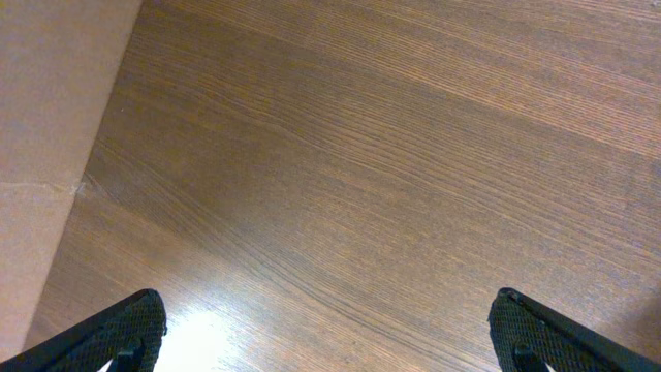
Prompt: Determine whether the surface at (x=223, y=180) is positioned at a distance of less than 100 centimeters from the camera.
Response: Yes

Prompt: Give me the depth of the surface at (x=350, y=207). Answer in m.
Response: Around 0.379 meters.

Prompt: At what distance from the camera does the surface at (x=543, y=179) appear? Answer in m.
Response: The camera is 0.331 meters from the surface at (x=543, y=179).

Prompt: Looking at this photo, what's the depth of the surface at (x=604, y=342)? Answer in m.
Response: Looks like 0.064 meters.

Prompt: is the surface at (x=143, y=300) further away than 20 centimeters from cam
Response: No

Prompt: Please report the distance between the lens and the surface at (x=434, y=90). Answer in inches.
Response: The surface at (x=434, y=90) sits about 14.2 inches away.

